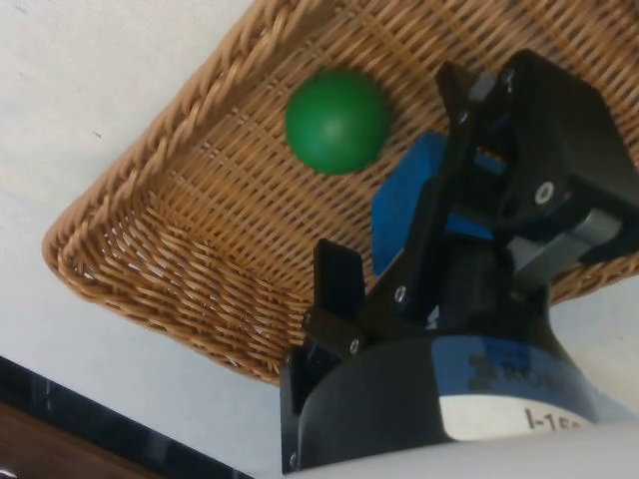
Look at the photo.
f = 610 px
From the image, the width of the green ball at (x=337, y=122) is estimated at 4.4 cm.
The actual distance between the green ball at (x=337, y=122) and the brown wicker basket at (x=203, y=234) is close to 13.4 cm.
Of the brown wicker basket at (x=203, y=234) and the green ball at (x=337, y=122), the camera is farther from the brown wicker basket.
